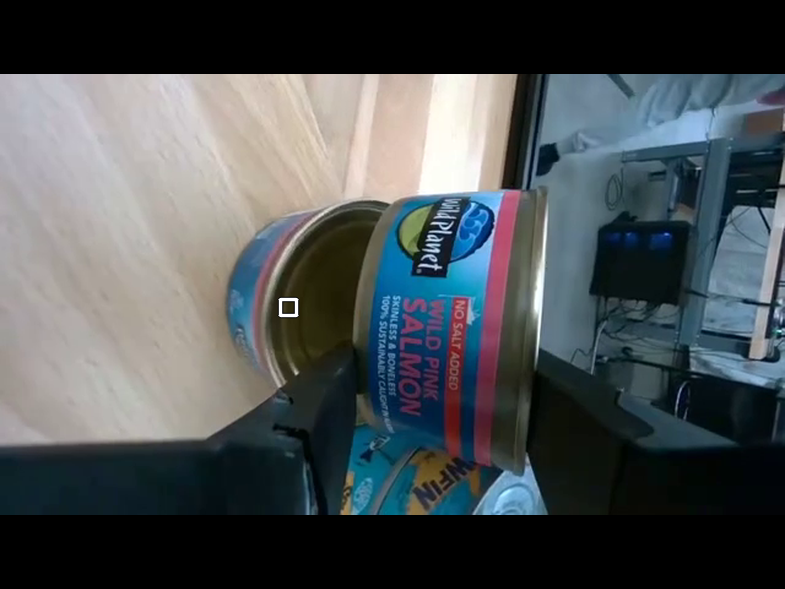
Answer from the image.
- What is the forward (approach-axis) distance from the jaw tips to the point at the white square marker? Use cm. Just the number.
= 2.6
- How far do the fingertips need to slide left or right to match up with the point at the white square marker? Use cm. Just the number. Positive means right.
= -4.4
